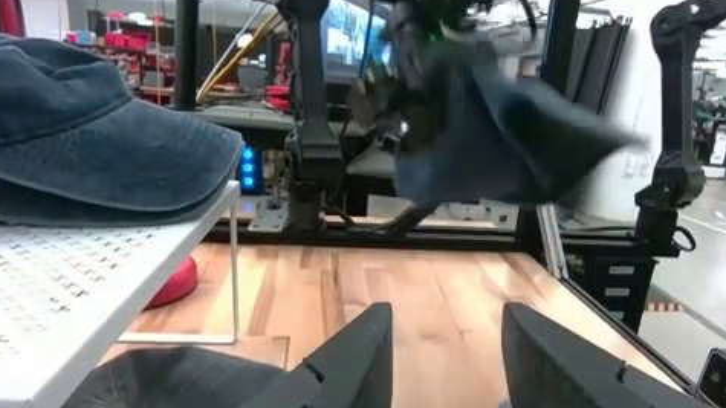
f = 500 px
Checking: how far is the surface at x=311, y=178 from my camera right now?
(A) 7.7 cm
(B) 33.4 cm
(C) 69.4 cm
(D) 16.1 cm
(C) 69.4 cm
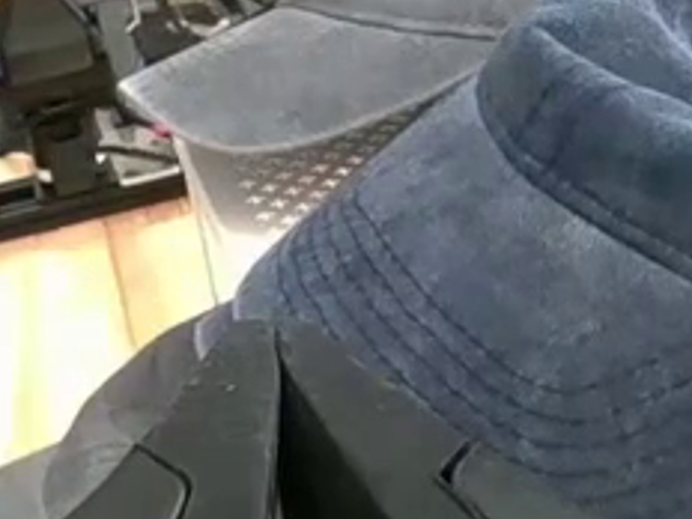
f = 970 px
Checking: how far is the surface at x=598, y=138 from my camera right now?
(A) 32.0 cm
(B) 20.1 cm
(B) 20.1 cm
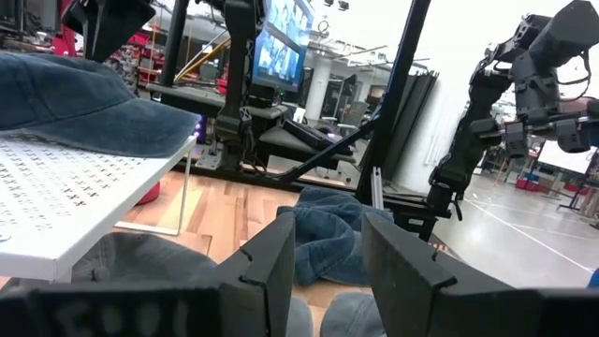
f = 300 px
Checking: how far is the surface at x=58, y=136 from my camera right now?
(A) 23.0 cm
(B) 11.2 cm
(A) 23.0 cm
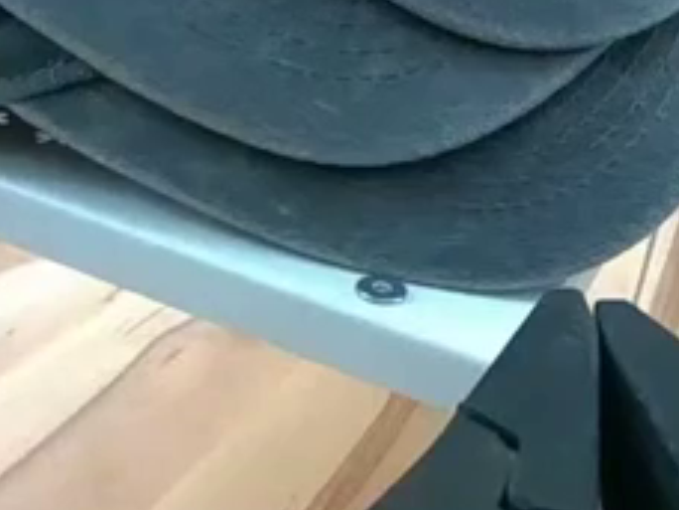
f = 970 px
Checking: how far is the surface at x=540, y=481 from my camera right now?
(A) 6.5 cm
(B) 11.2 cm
(A) 6.5 cm
